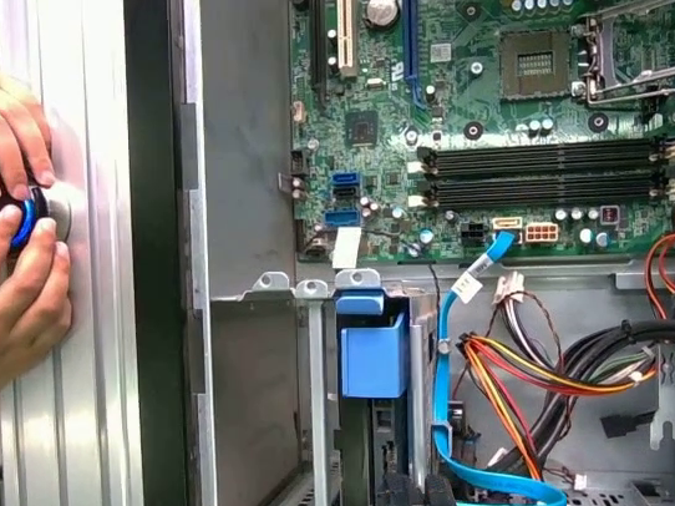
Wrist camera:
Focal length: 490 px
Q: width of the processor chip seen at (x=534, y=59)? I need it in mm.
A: Roughly 41 millimeters.
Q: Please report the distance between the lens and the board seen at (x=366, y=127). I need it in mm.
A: 322 millimeters from the camera.
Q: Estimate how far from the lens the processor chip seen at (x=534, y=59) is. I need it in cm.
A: 30.2 centimeters, roughly.
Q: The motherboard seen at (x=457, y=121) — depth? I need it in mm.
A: 312 millimeters from the camera.
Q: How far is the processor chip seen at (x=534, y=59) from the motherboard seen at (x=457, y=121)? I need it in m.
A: My estimate is 0.059 meters.
